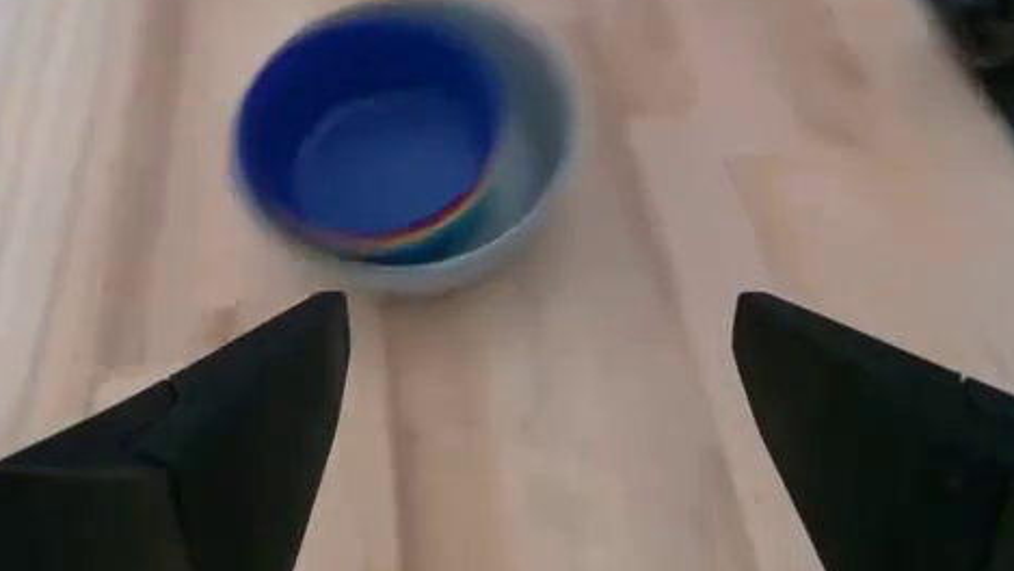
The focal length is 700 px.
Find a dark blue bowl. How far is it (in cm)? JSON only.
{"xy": [370, 117], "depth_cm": 35.7}
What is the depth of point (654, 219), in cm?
35.5
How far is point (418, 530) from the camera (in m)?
0.283
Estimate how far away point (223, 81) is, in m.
0.415
